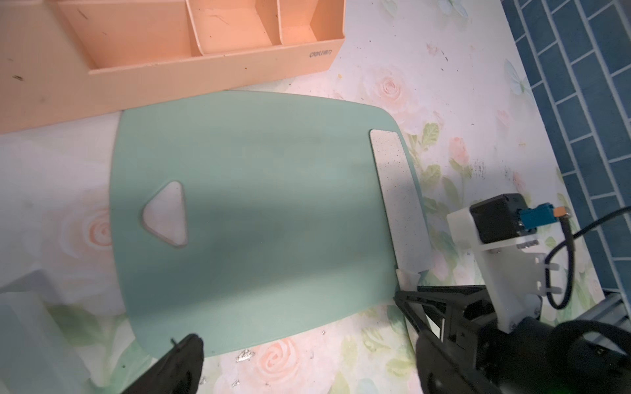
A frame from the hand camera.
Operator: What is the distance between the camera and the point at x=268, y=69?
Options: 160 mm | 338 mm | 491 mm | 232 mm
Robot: 232 mm
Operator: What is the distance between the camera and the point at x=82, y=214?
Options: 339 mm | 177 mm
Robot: 177 mm
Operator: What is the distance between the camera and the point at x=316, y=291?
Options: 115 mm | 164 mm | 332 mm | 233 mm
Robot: 233 mm
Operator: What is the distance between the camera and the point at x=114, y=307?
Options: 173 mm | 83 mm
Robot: 173 mm
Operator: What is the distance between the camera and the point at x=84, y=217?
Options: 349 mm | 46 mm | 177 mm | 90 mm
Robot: 177 mm
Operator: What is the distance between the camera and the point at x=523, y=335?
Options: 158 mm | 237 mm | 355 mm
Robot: 158 mm
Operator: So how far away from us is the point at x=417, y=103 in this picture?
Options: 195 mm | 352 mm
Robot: 352 mm
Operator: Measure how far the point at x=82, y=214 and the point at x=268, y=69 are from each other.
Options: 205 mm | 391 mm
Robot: 205 mm
